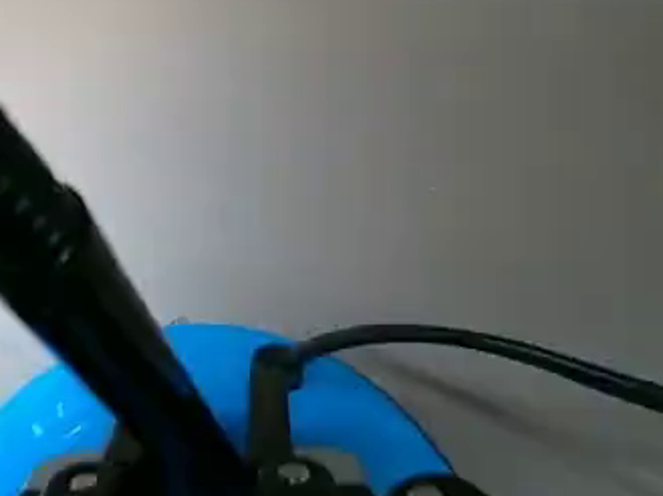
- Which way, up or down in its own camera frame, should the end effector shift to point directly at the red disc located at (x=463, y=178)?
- No red disc in view, so I can't say.
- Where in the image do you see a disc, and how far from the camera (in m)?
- (x=363, y=422), 0.170 metres
